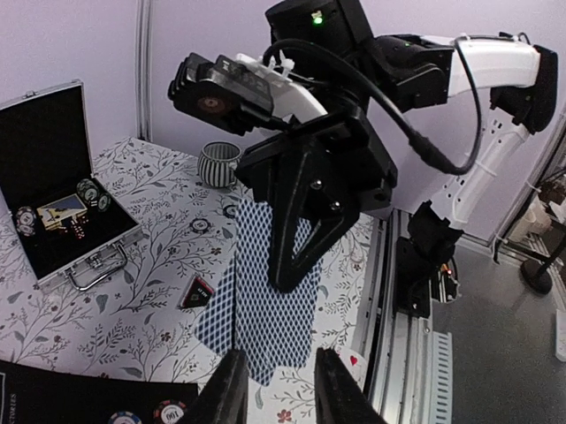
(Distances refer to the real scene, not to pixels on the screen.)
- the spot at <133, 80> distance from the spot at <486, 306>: 39.7 in.
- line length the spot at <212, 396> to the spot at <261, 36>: 26.6 in.
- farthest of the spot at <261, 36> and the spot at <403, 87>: The spot at <261, 36>.
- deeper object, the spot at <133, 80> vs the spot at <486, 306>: The spot at <133, 80>.
